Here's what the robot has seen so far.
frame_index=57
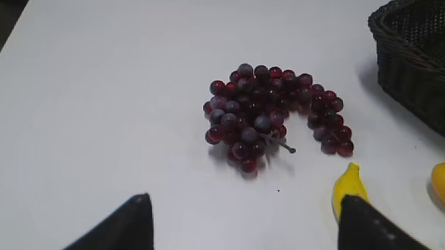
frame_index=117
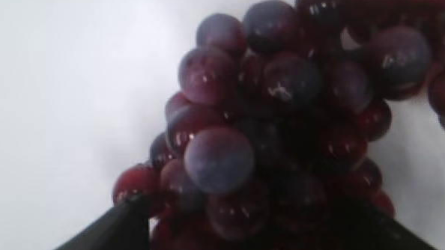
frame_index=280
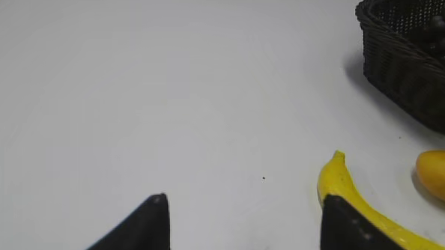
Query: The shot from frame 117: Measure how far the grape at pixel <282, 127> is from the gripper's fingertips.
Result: The grape at pixel <282, 127> sits 1.3 inches from the gripper's fingertips.
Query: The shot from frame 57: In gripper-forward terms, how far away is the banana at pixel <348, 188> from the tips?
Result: The forward distance from the fingertips along the tool axis to the banana at pixel <348, 188> is 8.9 inches.
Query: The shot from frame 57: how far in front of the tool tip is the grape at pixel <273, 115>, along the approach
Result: Measured along the approach axis, the fingertips are short of the grape at pixel <273, 115> by 11.4 inches.
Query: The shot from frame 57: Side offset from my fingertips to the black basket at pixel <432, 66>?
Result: Lining my fingers up with the black basket at pixel <432, 66> takes a sideways move of 7.8 inches to the right.
